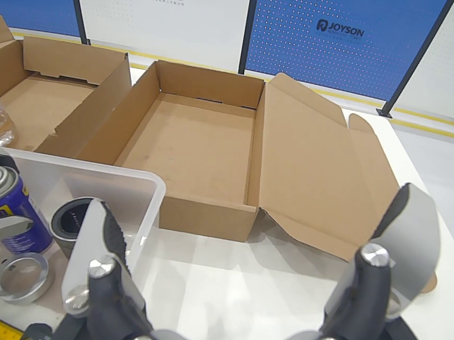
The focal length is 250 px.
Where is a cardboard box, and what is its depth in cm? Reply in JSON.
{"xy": [233, 146], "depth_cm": 43.4}
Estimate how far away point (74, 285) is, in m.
0.077
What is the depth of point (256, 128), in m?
0.442
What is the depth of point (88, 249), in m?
0.086
